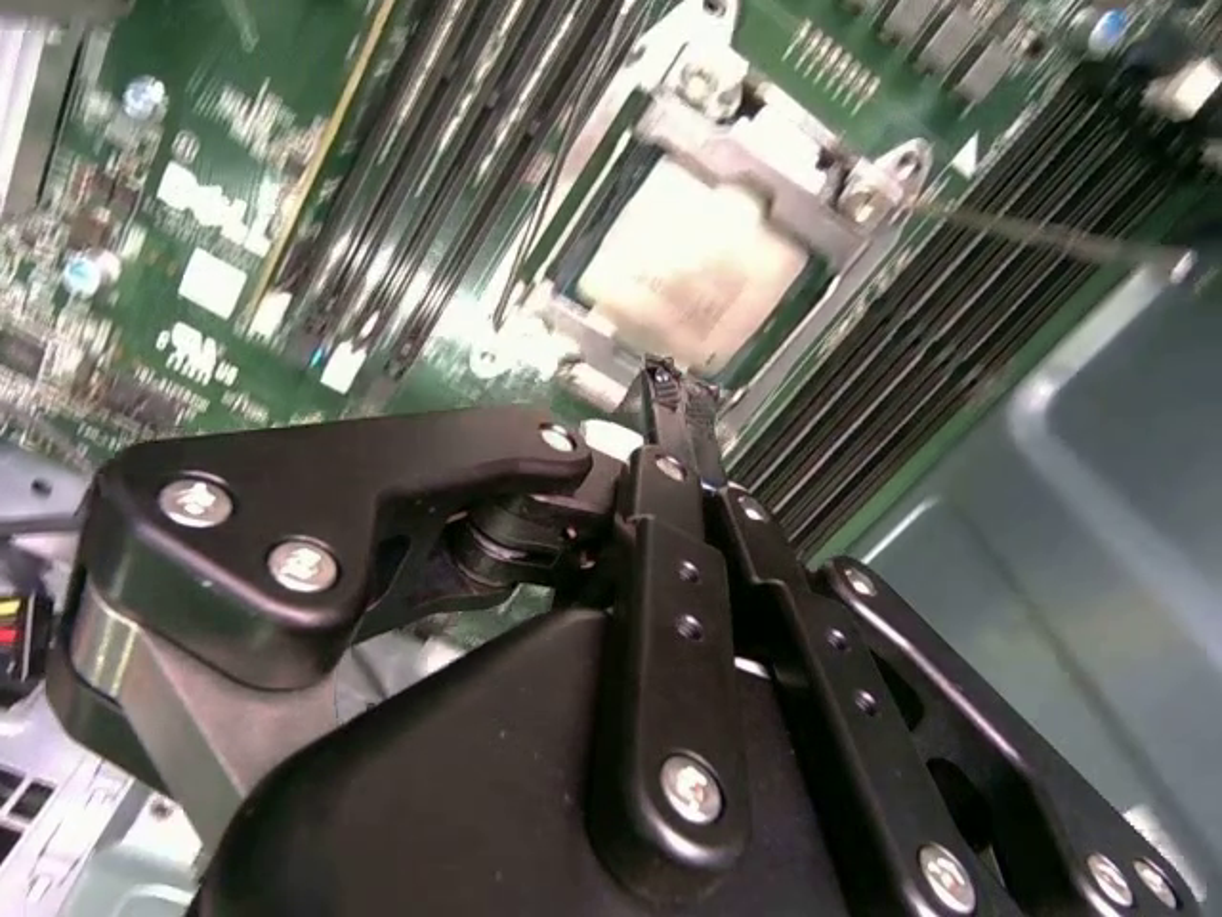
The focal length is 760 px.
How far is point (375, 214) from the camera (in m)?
0.173
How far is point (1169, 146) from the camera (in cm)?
15.7
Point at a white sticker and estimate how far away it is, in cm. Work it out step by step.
Pixel: (214, 285)
Edges: (185, 270), (239, 297)
Span in the image = sqrt((239 - 185)**2 + (297 - 270)**2) = 60 px
Real span ~ 1.4 cm
Distance from the camera = focal length * real span / span in the image = 760 * 1.4 / 60 = 17.7 cm
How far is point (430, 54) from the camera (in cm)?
15.6
